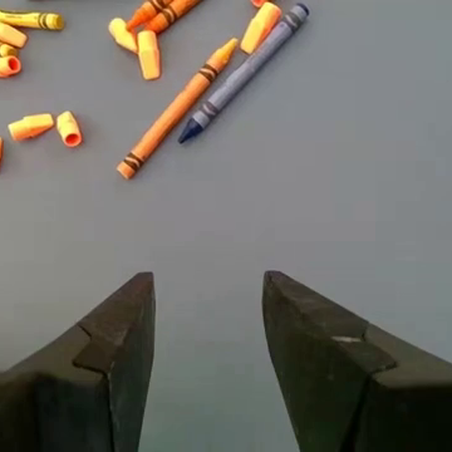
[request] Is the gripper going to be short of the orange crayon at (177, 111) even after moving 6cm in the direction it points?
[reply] Yes
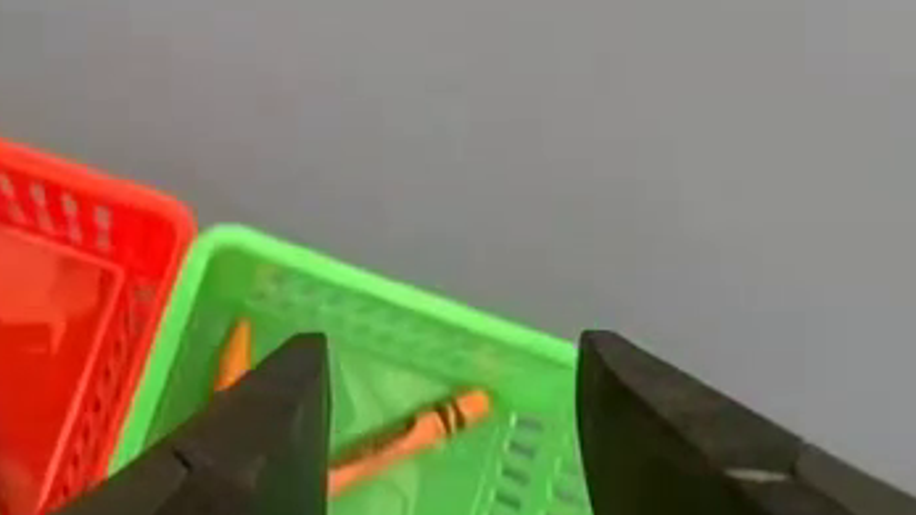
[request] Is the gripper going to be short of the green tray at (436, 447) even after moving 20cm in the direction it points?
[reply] No
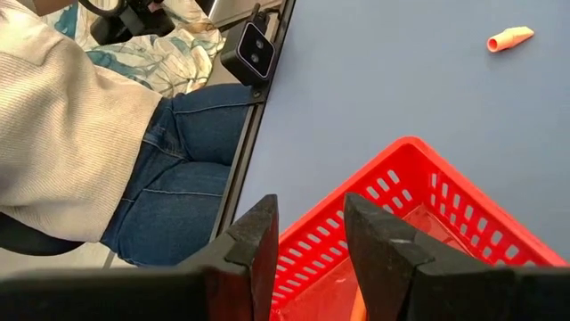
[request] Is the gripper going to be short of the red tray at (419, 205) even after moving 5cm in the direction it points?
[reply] Yes
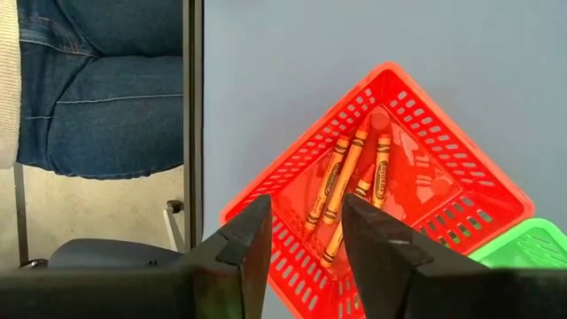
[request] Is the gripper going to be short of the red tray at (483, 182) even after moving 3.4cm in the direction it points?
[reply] Yes
